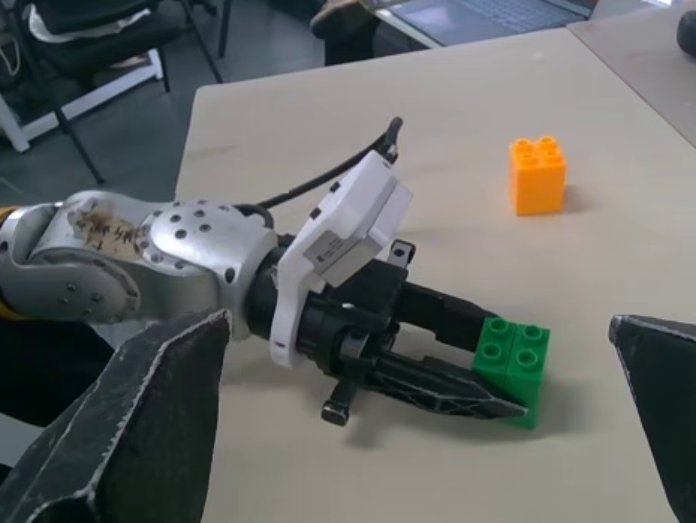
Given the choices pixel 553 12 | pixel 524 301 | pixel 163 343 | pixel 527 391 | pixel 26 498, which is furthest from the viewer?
pixel 553 12

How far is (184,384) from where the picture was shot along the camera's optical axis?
0.081 m

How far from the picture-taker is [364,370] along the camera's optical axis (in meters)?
0.260

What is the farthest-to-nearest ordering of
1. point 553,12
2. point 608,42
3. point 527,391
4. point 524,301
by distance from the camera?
point 553,12 > point 608,42 > point 524,301 > point 527,391

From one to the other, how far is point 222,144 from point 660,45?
0.423 m

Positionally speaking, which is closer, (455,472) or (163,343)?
(163,343)

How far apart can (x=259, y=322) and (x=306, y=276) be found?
0.149 feet

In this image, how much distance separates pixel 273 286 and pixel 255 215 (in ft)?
0.176

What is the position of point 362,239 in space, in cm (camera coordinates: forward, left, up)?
(22.8, -0.6, 0.9)

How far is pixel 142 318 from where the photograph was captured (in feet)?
0.973

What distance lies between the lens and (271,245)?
0.290 metres

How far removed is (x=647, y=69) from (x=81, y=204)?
479mm

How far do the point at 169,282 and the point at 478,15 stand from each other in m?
1.020

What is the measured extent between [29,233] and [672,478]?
0.953ft

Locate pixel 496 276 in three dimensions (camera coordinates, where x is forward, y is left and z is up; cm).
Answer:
(34.3, -8.6, -0.9)

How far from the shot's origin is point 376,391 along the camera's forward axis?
0.891ft

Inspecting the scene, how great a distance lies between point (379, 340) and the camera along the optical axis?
0.861 feet

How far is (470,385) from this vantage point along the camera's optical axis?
10.01 inches

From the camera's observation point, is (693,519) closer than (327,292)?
Yes

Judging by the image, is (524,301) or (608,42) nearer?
(524,301)

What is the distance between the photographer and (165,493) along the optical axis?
72 millimetres

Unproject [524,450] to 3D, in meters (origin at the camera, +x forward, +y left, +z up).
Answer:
(0.258, -0.078, -0.083)

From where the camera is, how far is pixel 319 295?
0.867 feet
